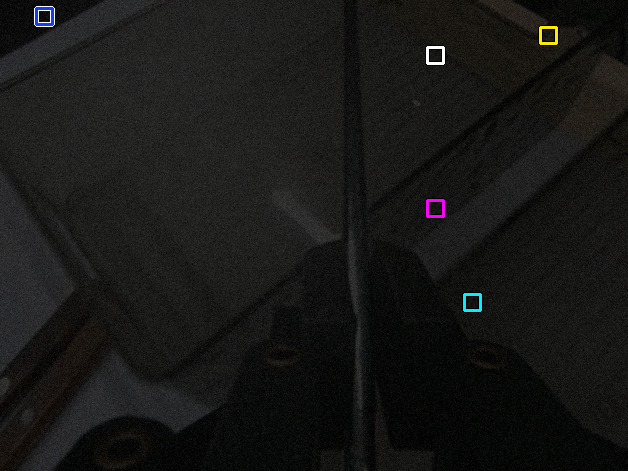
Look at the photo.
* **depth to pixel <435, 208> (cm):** 21.8
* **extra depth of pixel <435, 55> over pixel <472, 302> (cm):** 7.7
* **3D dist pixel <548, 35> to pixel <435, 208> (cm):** 12.4
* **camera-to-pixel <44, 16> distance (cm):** 36.7
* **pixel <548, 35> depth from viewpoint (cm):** 25.6
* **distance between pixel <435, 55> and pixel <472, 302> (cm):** 16.5
